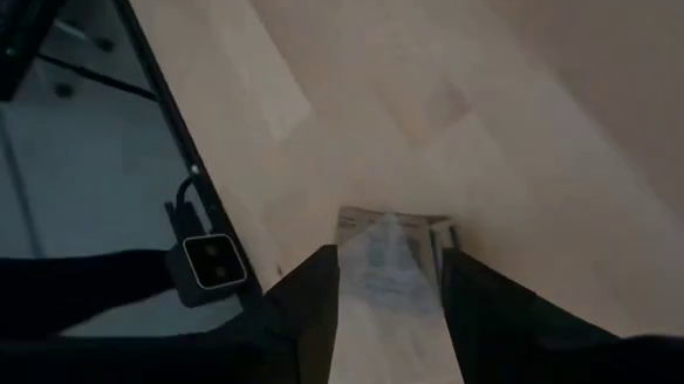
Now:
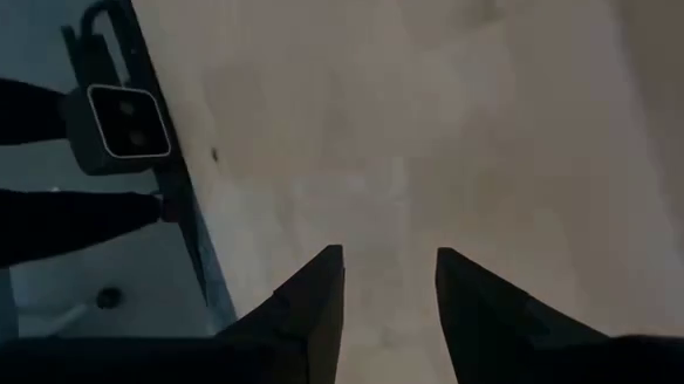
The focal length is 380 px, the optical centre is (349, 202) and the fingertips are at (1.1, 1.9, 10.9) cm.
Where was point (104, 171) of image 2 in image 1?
[200, 302]
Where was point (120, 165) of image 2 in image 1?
[211, 295]
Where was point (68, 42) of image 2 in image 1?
[169, 212]
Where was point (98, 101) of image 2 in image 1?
[190, 249]
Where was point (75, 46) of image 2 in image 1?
[173, 213]
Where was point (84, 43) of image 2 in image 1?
[179, 210]
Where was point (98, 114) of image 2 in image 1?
[191, 258]
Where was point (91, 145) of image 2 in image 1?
[189, 284]
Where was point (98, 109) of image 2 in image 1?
[191, 255]
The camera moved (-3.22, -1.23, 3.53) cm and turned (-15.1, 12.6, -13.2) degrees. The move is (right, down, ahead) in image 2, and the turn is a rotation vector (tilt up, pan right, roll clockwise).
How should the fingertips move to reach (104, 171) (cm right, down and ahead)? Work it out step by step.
In image 1: (200, 302)
Lens distortion: small, but there's too little parallax to triangulate reliably
Depth by eye ≈ 20.6 cm
Right of the camera = (x - centre x) * depth / focal length = (104 - 349) * 20.6 / 380 = -13.3 cm
Down from the camera = (y - centre y) * depth / focal length = (171 - 202) * 20.6 / 380 = -1.7 cm
From the fingertips = (right, down, depth) - fingertips = (-13.3, -1.7, 20.6) - (1.1, 1.9, 10.9) = (-14.4, -3.6, 9.7) cm
Would closing now pinch that exact spot? no
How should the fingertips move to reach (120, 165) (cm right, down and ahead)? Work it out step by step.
In image 1: (211, 295)
Lens distortion: small, but there's too little parallax to triangulate reliably
Depth by eye ≈ 20.5 cm
Right of the camera = (x - centre x) * depth / focal length = (120 - 349) * 20.5 / 380 = -12.4 cm
Down from the camera = (y - centre y) * depth / focal length = (165 - 202) * 20.5 / 380 = -2.0 cm
From the fingertips = (right, down, depth) - fingertips = (-12.4, -2.0, 20.5) - (1.1, 1.9, 10.9) = (-13.5, -3.9, 9.6) cm
Would closing now pinch that exact spot? no
